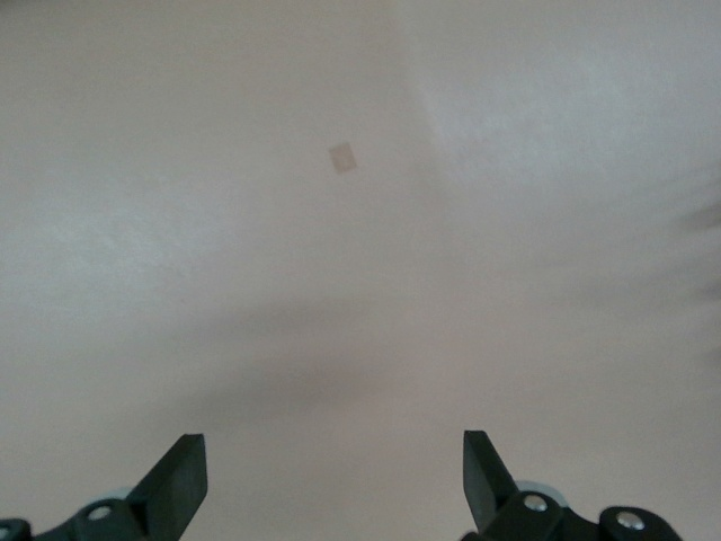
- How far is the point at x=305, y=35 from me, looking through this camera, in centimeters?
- 46.3 centimeters
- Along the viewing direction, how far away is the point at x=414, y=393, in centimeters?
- 50.8 centimeters
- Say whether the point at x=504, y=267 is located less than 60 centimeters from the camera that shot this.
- yes
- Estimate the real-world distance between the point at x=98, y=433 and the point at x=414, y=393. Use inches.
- 15.8 inches
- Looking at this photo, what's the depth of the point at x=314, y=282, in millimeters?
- 500 millimeters
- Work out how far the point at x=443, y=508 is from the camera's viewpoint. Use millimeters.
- 524 millimeters
